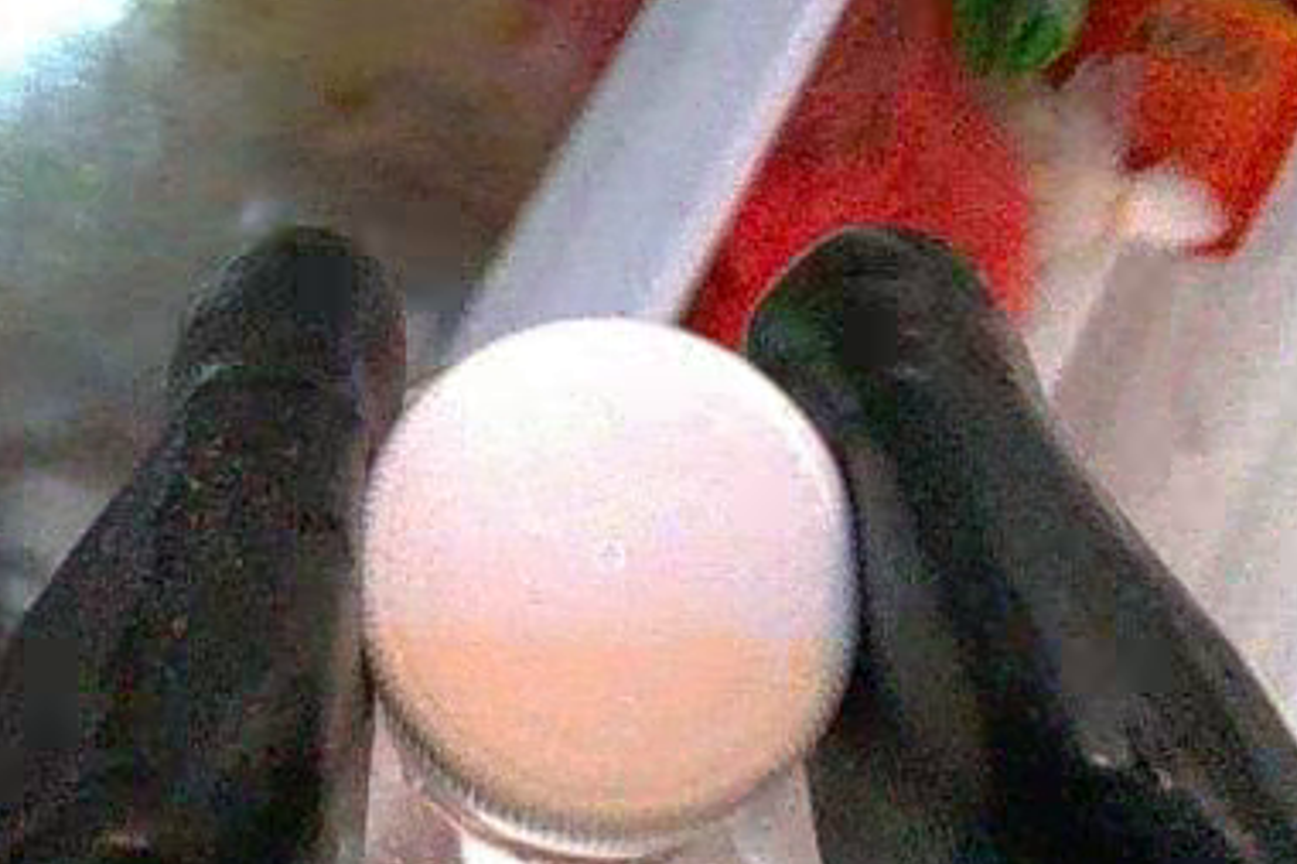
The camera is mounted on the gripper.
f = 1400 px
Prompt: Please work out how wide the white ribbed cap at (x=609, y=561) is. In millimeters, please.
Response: 26

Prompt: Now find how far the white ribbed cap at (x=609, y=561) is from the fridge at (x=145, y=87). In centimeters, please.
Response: 32

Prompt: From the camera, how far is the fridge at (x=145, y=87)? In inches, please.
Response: 15

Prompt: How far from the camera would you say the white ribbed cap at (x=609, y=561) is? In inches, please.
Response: 3

